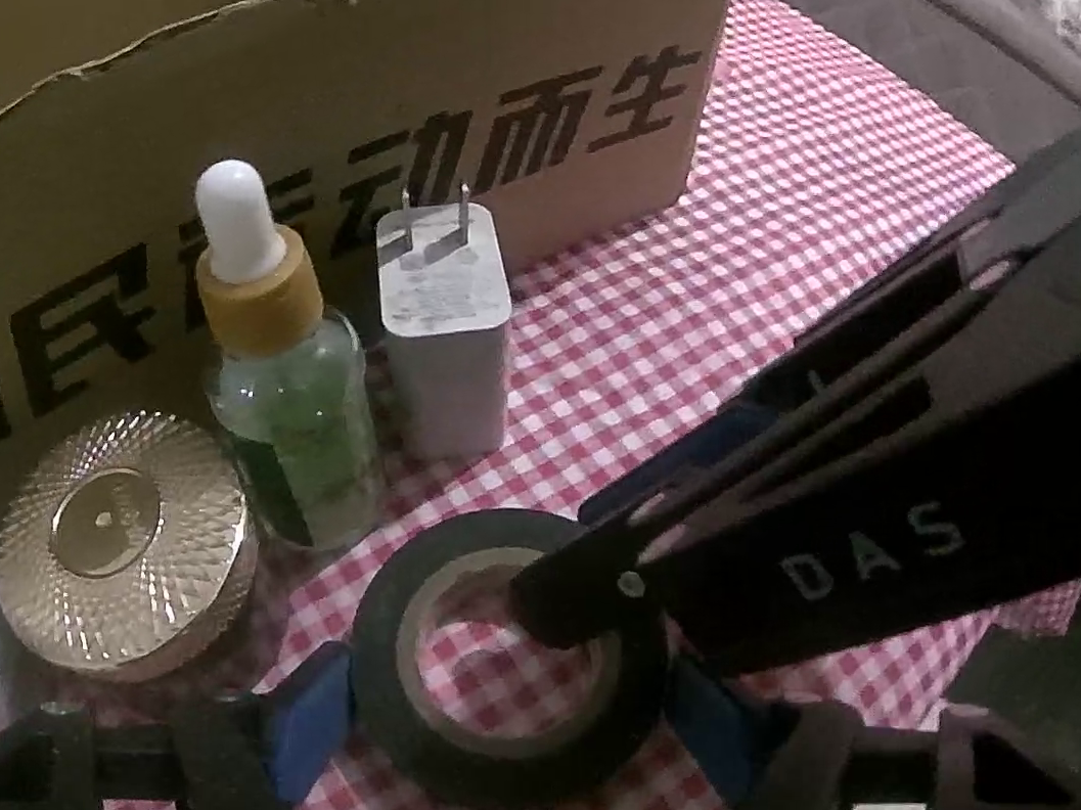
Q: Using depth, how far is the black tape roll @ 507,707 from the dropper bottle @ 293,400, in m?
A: 0.077 m.
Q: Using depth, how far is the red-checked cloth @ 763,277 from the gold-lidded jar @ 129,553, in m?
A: 0.196 m.
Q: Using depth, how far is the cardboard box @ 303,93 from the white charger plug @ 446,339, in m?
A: 0.058 m.
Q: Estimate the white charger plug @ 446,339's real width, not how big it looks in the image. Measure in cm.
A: 2.6 cm.
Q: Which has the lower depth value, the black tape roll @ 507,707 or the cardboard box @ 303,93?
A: The cardboard box.
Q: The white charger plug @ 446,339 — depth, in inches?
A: 6.0 in.
